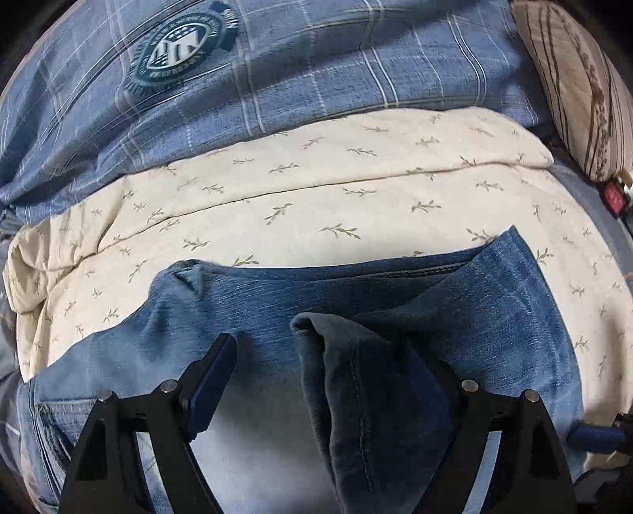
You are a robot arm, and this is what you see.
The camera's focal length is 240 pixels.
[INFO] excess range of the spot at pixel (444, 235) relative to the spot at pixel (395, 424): 6.4 cm
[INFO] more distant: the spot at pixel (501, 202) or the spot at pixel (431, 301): the spot at pixel (501, 202)
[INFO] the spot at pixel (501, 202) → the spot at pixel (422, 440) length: 18.4 cm
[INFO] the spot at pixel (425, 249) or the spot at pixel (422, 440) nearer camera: the spot at pixel (422, 440)
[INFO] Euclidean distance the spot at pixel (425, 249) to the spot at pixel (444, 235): 2.0 cm
